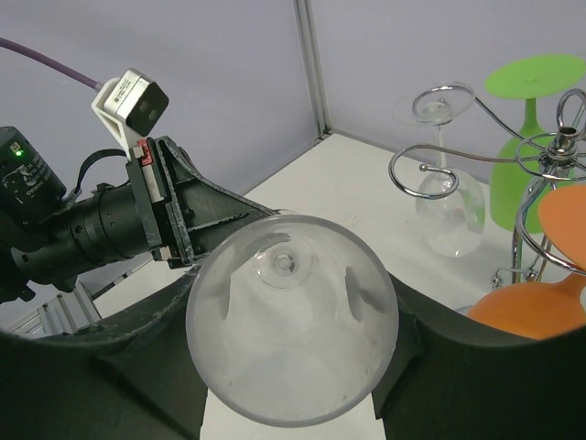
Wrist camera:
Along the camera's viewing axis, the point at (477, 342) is 6.3 centimetres out.
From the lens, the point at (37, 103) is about 57.3 centimetres away.
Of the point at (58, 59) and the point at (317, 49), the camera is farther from the point at (317, 49).
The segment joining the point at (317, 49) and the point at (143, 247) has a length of 76.7 centimetres.
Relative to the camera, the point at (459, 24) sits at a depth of 60.3 centimetres.
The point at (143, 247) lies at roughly 28.0 centimetres from the camera.
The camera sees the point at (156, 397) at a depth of 7.2 centimetres.
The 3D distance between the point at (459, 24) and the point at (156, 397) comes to 72.0 centimetres.
